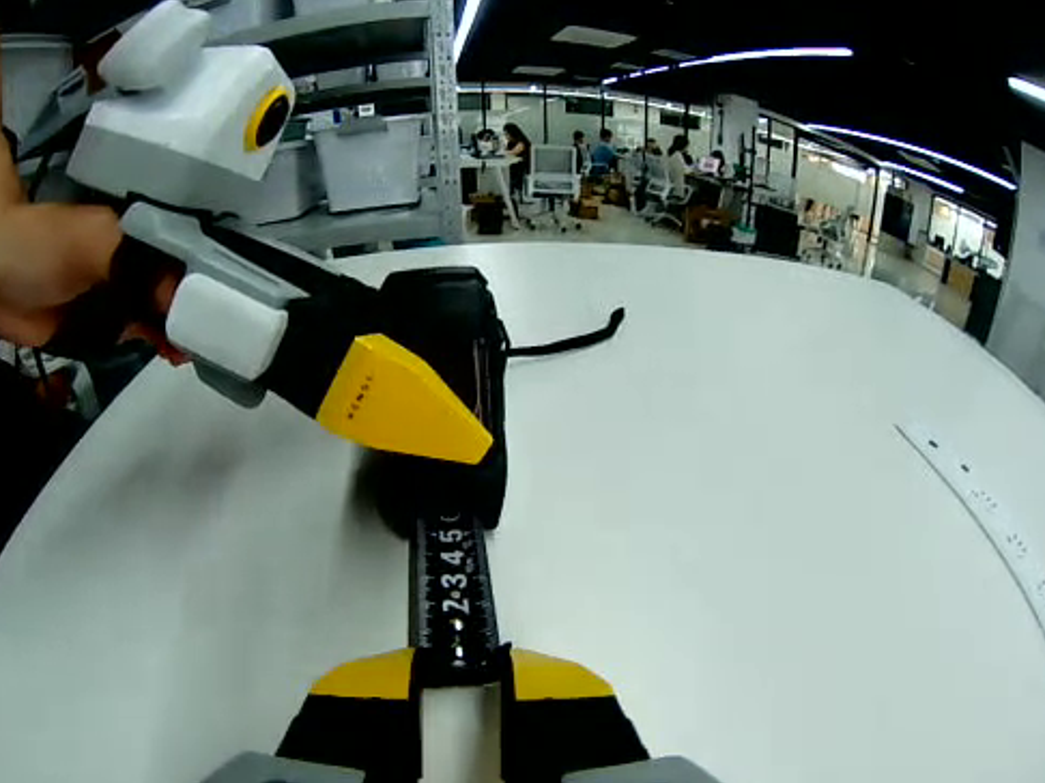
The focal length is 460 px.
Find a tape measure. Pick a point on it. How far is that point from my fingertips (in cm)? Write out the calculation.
Where the fingertips would meet: at (479, 643), depth ≈ 12.5 cm
Tape measure: at (454, 637), depth ≈ 11.8 cm
Forward = object depth - fingertip depth = 11.8 - 12.5 = -0.7 cm
Right of the fingertips ≈ -0.7 cm
Down from the fingertips ≈ -0.6 cm
Total distance = √(forward² + right² + down²) = √((-0.7)² + (-0.7)² + (-0.6)²) = 1.2 cm
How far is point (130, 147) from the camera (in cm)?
9.2
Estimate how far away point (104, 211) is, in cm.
10.0
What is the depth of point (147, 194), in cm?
10.7
